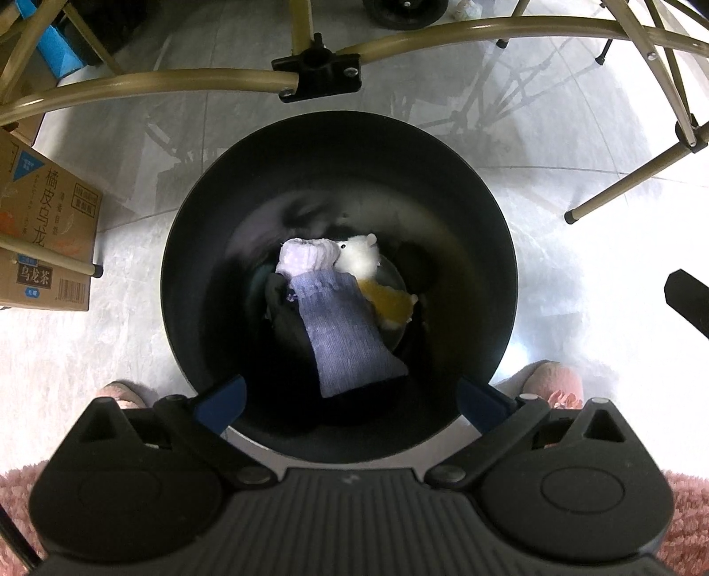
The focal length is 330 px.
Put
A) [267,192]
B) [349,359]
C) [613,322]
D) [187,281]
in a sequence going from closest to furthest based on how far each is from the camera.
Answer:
[187,281] < [267,192] < [349,359] < [613,322]

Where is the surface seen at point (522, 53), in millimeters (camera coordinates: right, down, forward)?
(380, -545, 517)

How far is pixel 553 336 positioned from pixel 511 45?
2.062 feet

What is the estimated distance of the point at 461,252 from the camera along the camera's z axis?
0.252m

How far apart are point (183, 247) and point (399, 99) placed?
1.520 feet

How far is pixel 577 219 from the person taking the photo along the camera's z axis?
1.494 feet

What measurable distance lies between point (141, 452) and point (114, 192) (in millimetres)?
598

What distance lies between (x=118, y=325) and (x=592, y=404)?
0.578m

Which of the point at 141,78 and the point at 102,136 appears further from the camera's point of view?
the point at 102,136

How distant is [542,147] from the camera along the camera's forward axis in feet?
1.608

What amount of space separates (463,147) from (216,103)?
17.15 inches

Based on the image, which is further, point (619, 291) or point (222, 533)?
point (619, 291)

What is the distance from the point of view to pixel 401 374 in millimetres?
313

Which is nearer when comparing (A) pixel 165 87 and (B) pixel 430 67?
(A) pixel 165 87

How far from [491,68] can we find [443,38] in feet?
1.766

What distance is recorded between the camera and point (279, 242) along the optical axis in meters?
0.348

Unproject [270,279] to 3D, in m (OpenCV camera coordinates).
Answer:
(-0.090, -0.019, 0.353)

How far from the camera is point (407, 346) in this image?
0.402m

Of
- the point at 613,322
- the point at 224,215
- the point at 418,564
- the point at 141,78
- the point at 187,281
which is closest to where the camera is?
the point at 418,564

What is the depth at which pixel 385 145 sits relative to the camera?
21.8 centimetres

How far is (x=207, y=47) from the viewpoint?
494mm

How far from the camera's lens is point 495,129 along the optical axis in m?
0.489

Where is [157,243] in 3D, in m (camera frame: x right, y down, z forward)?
(-0.307, -0.084, 0.453)
